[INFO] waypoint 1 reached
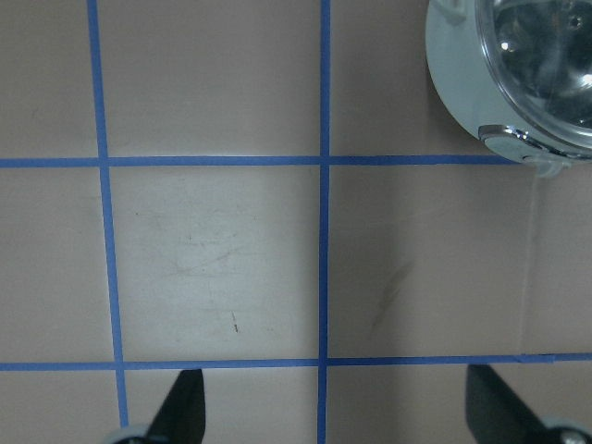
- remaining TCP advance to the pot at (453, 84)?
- 23.9 cm
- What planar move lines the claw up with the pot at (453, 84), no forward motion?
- 12.6 cm to the right, 15.7 cm up
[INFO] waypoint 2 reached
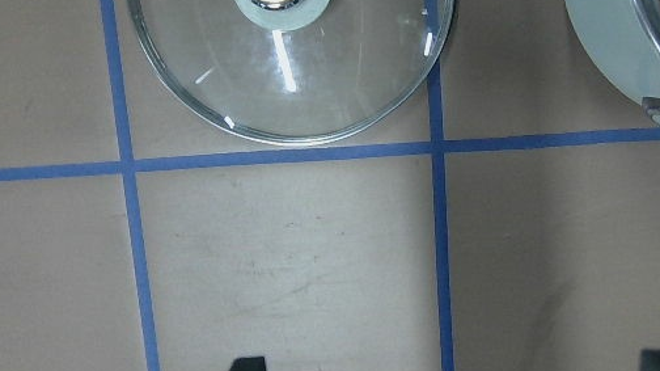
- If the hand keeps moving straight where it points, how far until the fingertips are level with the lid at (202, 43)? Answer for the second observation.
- 30.5 cm
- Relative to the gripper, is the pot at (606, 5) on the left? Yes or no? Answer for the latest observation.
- No
